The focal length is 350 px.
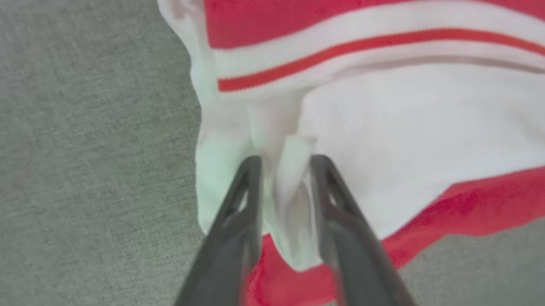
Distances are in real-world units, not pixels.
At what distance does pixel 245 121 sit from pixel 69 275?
11.2 centimetres

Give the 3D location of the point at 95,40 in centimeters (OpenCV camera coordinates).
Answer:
(-6.6, -4.2, 12.9)

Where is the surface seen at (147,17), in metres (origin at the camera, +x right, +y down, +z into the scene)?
(-0.046, -0.051, 0.127)

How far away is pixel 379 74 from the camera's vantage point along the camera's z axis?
4.90 inches

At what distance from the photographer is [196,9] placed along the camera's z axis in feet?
0.377

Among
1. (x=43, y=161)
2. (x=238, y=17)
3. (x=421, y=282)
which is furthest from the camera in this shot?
(x=421, y=282)

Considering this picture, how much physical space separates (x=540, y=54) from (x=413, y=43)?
0.185ft

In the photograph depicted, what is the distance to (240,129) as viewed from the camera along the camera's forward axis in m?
0.124

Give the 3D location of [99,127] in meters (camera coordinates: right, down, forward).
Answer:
(-0.068, -0.010, 0.141)

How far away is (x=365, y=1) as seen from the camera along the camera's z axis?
0.118 meters

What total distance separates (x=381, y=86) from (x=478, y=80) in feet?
0.135

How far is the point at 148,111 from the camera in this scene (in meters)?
0.141

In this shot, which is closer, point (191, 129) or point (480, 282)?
point (191, 129)

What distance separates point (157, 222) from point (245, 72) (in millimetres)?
82

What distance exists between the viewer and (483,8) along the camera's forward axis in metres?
0.123

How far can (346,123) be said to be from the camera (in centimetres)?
12.6

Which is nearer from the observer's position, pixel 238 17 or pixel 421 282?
pixel 238 17

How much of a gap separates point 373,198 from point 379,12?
0.230 feet

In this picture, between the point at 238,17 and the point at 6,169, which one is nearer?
the point at 238,17

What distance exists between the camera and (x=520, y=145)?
13.9 centimetres

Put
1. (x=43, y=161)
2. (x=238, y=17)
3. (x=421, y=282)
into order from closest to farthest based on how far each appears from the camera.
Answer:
1. (x=238, y=17)
2. (x=43, y=161)
3. (x=421, y=282)

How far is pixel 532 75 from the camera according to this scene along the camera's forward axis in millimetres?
130
